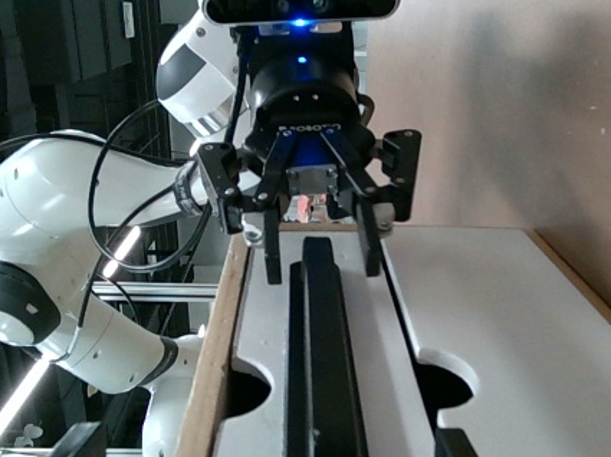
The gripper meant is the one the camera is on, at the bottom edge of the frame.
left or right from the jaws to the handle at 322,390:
Right.
